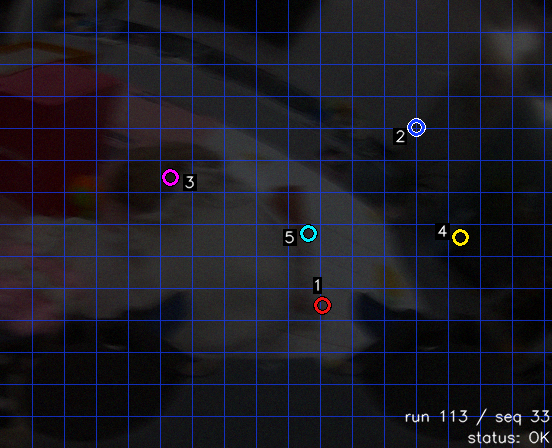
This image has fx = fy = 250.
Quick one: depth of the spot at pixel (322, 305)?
The spot at pixel (322, 305) has a depth from the camera of 30.2 cm.
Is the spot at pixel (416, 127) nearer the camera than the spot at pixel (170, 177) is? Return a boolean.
false
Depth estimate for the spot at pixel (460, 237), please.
The distance from the camera to the spot at pixel (460, 237) is 209.4 cm.
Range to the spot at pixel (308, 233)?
The spot at pixel (308, 233) sits 40.4 cm from the camera.
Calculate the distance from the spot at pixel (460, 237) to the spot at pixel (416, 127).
The estimated distance from the spot at pixel (416, 127) to the spot at pixel (460, 237) is 118.9 cm.
